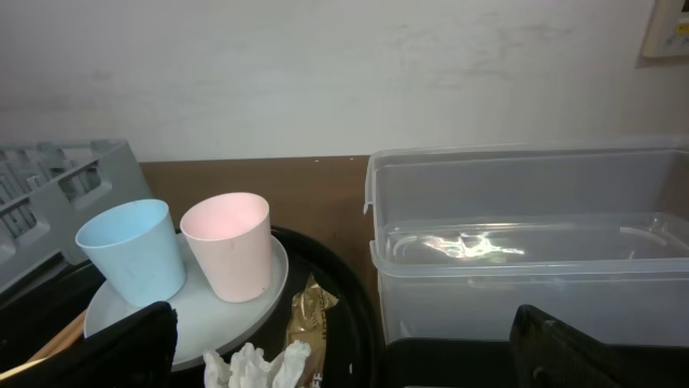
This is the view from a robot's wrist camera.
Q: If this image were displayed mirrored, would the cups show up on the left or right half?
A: right
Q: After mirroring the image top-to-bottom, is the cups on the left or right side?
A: left
